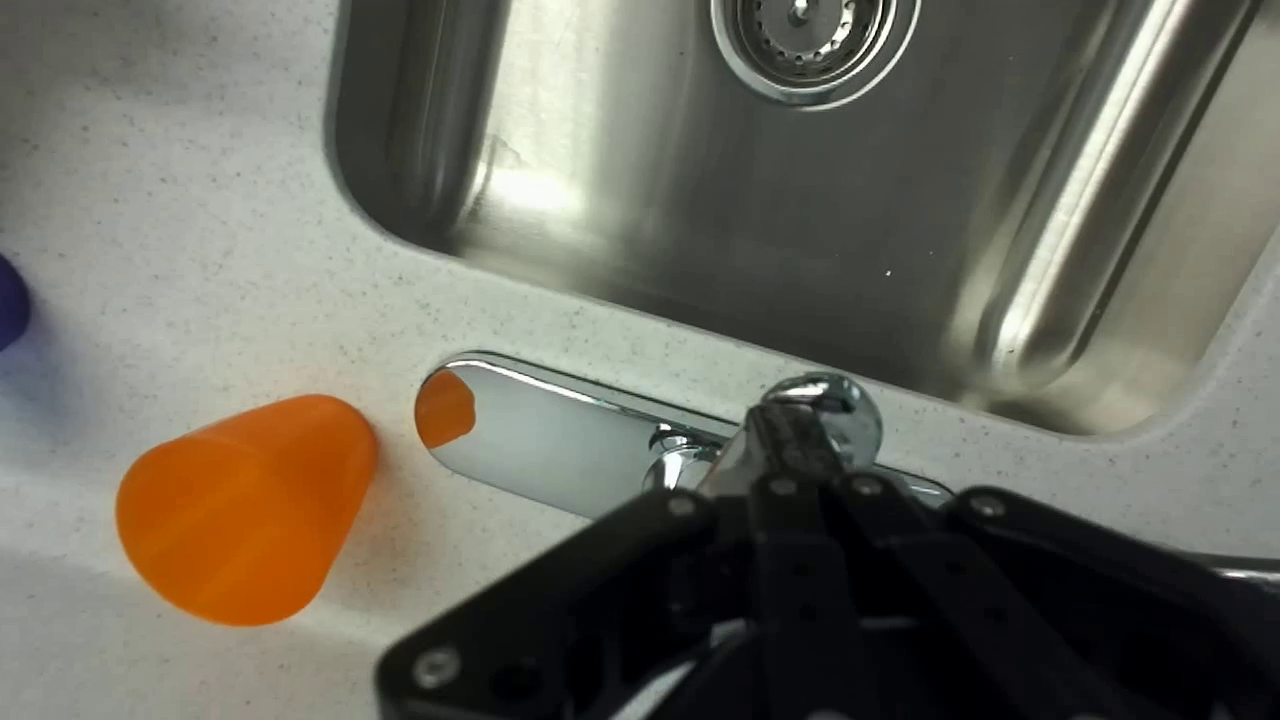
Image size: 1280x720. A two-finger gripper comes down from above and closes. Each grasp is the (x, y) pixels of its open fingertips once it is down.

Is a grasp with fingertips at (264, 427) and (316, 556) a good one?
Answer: No

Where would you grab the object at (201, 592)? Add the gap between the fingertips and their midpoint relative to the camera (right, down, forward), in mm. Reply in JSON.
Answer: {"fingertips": [[172, 422], [342, 579]], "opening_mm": 90, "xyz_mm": [-153, 56, 292]}

